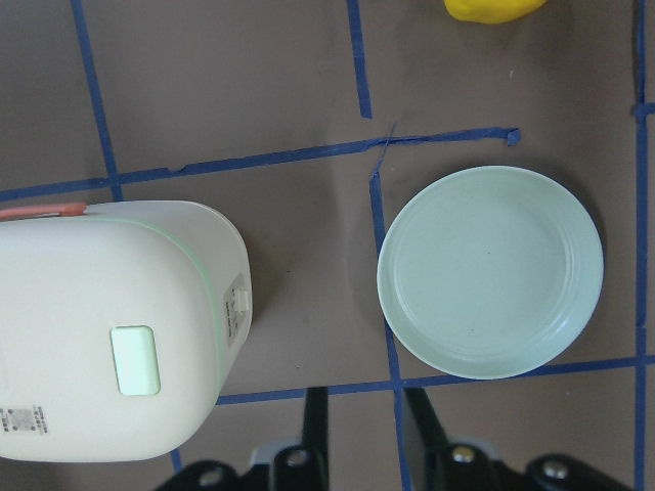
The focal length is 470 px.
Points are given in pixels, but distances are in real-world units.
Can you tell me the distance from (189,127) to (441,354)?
1.048ft

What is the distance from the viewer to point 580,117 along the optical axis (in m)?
0.416

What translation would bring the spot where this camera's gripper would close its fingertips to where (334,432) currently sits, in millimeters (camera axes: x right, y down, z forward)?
(-10, 139, 335)

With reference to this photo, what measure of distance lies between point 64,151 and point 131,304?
247 millimetres

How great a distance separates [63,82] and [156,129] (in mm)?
93

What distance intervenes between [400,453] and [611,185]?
33.5cm

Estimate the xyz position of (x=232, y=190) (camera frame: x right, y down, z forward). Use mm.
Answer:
(-95, -49, 445)

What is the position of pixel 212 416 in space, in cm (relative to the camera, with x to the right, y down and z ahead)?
(-12.8, 18.4, 49.9)

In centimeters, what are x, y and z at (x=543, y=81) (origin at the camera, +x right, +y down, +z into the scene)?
(18.3, -14.0, 41.1)

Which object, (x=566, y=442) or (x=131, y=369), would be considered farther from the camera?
(x=566, y=442)

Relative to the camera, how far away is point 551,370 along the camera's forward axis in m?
0.468

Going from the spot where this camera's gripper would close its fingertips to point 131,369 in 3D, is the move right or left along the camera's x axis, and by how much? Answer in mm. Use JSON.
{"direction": "left", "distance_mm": 133}

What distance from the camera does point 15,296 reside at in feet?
0.910

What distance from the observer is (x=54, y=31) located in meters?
0.421

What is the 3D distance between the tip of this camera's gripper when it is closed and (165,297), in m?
0.168

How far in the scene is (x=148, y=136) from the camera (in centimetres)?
43.8

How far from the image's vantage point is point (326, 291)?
1.516 feet

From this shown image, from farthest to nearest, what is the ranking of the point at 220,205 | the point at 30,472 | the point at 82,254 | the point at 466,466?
the point at 30,472 → the point at 220,205 → the point at 82,254 → the point at 466,466

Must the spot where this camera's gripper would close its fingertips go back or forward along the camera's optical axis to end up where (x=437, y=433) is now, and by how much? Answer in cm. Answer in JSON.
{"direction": "back", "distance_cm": 3.2}

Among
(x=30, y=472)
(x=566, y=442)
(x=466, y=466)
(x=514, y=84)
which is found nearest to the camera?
(x=466, y=466)

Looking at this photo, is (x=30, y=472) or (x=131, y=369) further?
(x=30, y=472)

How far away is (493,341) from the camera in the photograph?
17.94 inches

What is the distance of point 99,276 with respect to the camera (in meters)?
0.275

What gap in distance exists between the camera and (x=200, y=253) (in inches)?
12.56

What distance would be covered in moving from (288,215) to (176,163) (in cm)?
11.5

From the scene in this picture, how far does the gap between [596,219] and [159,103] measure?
1.360 ft

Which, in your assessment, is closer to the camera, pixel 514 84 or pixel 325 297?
pixel 514 84
